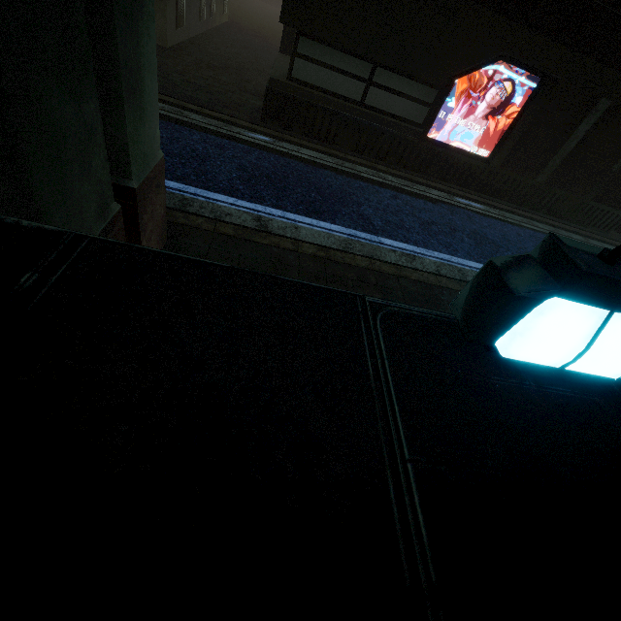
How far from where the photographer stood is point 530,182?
938 cm

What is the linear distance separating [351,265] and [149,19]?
11.5 feet

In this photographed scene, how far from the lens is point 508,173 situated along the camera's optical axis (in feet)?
30.0

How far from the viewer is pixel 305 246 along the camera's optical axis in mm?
4852

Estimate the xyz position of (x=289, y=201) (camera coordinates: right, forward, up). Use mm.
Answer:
(-386, 5750, 2021)

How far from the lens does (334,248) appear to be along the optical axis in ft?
16.9

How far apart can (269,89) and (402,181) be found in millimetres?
4049

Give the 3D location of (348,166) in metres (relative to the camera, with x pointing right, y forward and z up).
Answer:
(0.98, 7.94, 3.68)

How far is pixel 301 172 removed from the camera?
6.81 m

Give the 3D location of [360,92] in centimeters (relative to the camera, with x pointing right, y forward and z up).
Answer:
(129, 800, 561)

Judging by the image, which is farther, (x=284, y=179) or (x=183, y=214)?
(x=284, y=179)

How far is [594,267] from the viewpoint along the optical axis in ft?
2.93

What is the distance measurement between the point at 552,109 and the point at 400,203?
4959 mm

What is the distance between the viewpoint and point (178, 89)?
311 inches

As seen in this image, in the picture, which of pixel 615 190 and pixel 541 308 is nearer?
pixel 541 308

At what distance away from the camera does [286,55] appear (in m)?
10.2

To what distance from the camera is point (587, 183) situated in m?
9.42

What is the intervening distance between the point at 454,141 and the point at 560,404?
9487 millimetres

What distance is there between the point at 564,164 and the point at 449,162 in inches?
132

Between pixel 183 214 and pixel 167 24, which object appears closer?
pixel 183 214

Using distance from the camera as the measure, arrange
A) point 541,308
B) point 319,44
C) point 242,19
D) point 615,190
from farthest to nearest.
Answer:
point 242,19, point 615,190, point 319,44, point 541,308

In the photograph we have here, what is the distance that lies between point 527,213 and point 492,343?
11008 millimetres

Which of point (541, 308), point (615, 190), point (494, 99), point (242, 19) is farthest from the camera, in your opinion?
point (242, 19)
